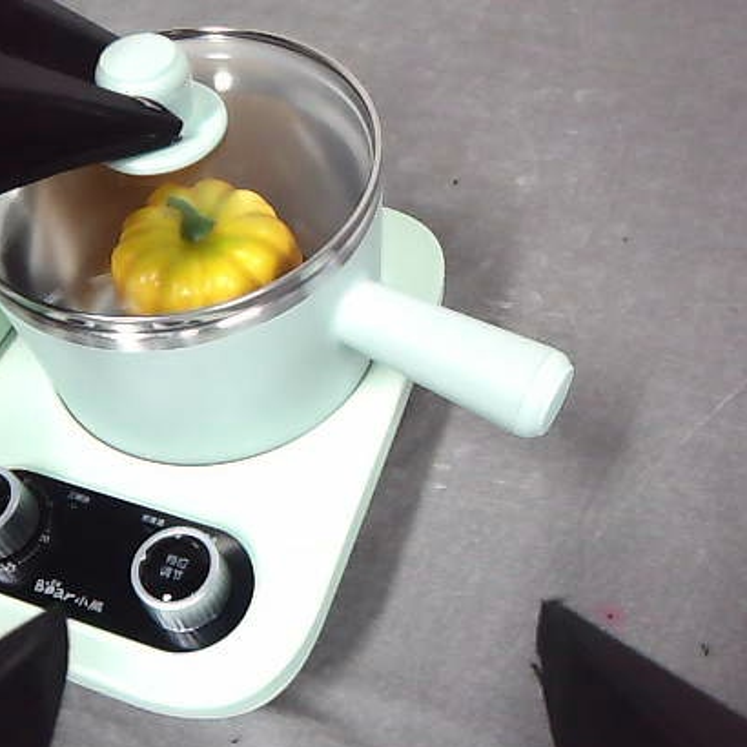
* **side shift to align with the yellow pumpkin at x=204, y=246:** 4 cm to the left
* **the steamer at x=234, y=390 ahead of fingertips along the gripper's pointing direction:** 18 cm
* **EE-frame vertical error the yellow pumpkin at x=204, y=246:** 2 cm up
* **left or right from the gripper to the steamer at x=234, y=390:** left
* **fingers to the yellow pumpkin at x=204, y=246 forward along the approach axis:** 24 cm
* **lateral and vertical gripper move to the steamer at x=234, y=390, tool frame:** 2 cm to the left, 2 cm down
